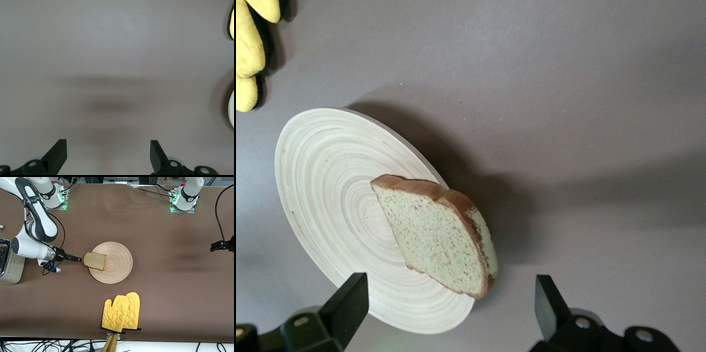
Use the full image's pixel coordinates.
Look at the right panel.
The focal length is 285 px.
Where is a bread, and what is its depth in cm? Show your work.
Location: (438, 235)
Edge pixels: (417, 179), (469, 295)
Size in pixels = sqrt((469 - 417)^2 + (295 - 179)^2) = 127 px
Real size ≈ 11.6 cm
Depth = focal length * real size / size in pixels = 285 * 11.6 / 127 = 26.0 cm
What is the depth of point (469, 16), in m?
0.217
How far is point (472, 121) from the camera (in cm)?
25.3
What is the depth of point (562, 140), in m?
0.223
